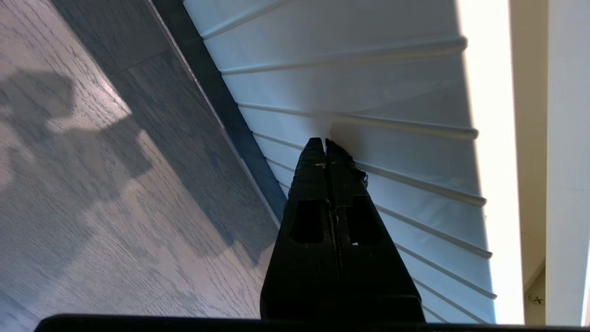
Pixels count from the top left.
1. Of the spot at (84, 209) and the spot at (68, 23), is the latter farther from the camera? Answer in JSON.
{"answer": false}
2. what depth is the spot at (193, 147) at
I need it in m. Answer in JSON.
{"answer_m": 0.465}
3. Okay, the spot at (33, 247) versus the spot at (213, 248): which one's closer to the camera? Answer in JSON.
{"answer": "spot at (33, 247)"}
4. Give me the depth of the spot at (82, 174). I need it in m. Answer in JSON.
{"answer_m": 0.395}
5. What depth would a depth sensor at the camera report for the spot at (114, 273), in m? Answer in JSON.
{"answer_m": 0.448}
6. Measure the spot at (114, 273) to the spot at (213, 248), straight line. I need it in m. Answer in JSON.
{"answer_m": 0.153}
